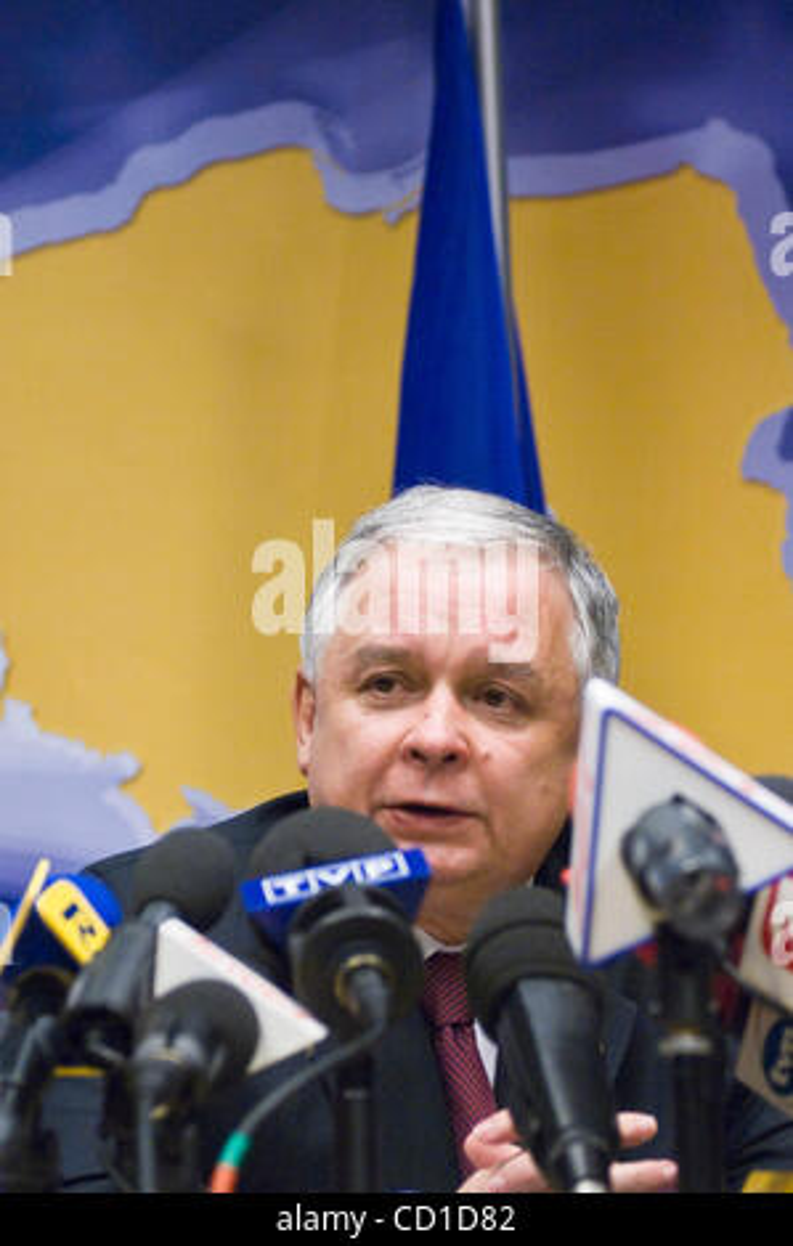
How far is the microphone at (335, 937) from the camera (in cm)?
180.9
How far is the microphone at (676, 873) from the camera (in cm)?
170.1
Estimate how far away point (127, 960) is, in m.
1.830
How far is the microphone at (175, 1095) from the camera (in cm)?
178.4
